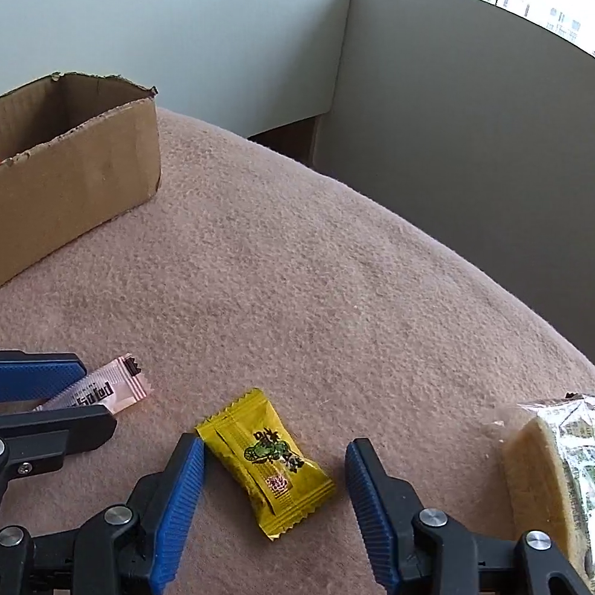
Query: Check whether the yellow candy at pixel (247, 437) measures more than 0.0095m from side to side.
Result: Yes.
